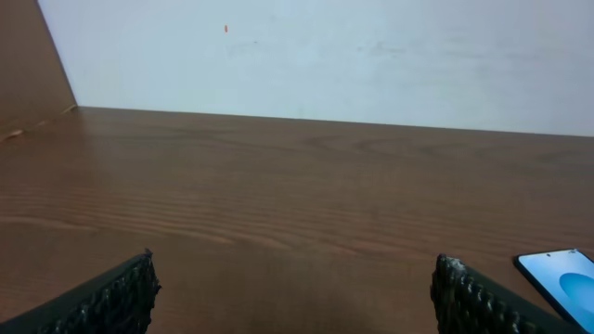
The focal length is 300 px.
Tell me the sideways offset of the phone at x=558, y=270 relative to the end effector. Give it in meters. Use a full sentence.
To line the gripper up with the phone at x=558, y=270, it needs to move 0.252 m right.
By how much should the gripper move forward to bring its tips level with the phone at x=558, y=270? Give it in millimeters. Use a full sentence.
The remaining forward travel before the fingers are even with the phone at x=558, y=270 is 146 mm.
